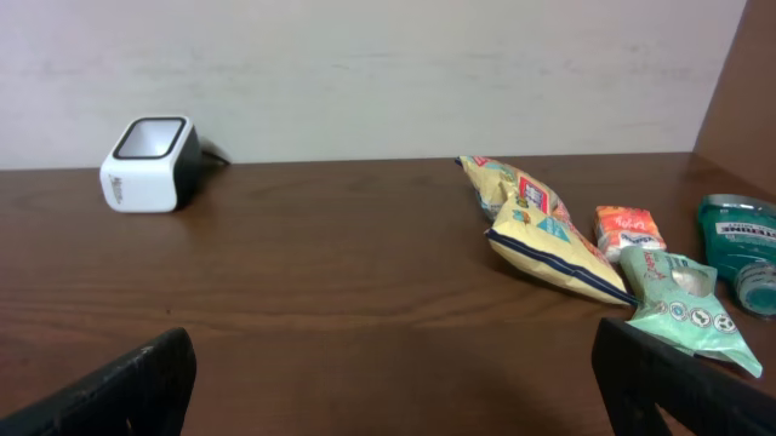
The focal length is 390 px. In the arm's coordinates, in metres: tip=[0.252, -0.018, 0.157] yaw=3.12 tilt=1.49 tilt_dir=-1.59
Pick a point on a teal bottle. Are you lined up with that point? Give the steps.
Teal bottle: pixel (741, 250)
Going straight down, the gripper lands: below the image
Error right in the image ≈ 0.317 m
Error up in the image ≈ 0.228 m
Image right, in the arm's axes = (cos(yaw), sin(yaw)) = (cos(3.12), sin(3.12)) = (-1.000, 0.022)
Image up, in the arm's axes = (-sin(yaw), cos(yaw)) = (-0.022, -1.000)
Move = error right × image right + error up × image up = 0.317 × (-1.000, 0.022) + 0.228 × (-0.022, -1.000) = (-0.322, -0.221) m
Target = tip + move = (0.252, -0.018) + (-0.322, -0.221) = (-0.070, -0.239) m
Length of the move = √((-0.322)² + (-0.221)²) = 0.391 m
Lined up (within 0.02 m)? 0.391 ≥ 0.02, so no
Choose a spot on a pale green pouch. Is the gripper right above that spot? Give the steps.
Pale green pouch: pixel (679, 307)
Going straight down, the gripper lands: below the image
Error right in the image ≈ 0.219 m
Error up in the image ≈ 0.159 m
Image right, in the arm's axes = (cos(yaw), sin(yaw)) = (cos(3.12), sin(3.12)) = (-1.000, 0.022)
Image up, in the arm's axes = (-sin(yaw), cos(yaw)) = (-0.022, -1.000)
Move = error right × image right + error up × image up = 0.219 × (-1.000, 0.022) + 0.159 × (-0.022, -1.000) = (-0.222, -0.154) m
Target = tip + move = (0.252, -0.018) + (-0.222, -0.154) = (0.030, -0.172) m
Length of the move = √((-0.222)² + (-0.154)²) = 0.270 m
Lined up (within 0.02 m)? 0.270 ≥ 0.02, so no
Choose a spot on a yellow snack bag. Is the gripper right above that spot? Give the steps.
Yellow snack bag: pixel (542, 233)
Going straight down, the gripper lands: below the image
Error right in the image ≈ 0.126 m
Error up in the image ≈ 0.209 m
Image right, in the arm's axes = (cos(yaw), sin(yaw)) = (cos(3.12), sin(3.12)) = (-1.000, 0.022)
Image up, in the arm's axes = (-sin(yaw), cos(yaw)) = (-0.022, -1.000)
Move = error right × image right + error up × image up = 0.126 × (-1.000, 0.022) + 0.209 × (-0.022, -1.000) = (-0.131, -0.206) m
Target = tip + move = (0.252, -0.018) + (-0.131, -0.206) = (0.121, -0.224) m
Length of the move = √((-0.131)² + (-0.206)²) = 0.244 m
Lined up (within 0.02 m)? 0.244 ≥ 0.02, so no
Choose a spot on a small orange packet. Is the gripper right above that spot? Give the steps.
Small orange packet: pixel (628, 228)
Going straight down, the gripper lands: below the image
Error right in the image ≈ 0.240 m
Error up in the image ≈ 0.272 m
Image right, in the arm's axes = (cos(yaw), sin(yaw)) = (cos(3.12), sin(3.12)) = (-1.000, 0.022)
Image up, in the arm's axes = (-sin(yaw), cos(yaw)) = (-0.022, -1.000)
Move = error right × image right + error up × image up = 0.240 × (-1.000, 0.022) + 0.272 × (-0.022, -1.000) = (-0.246, -0.267) m
Target = tip + move = (0.252, -0.018) + (-0.246, -0.267) = (0.006, -0.285) m
Length of the move = √((-0.246)² + (-0.267)²) = 0.363 m
Lined up (within 0.02 m)? 0.363 ≥ 0.02, so no
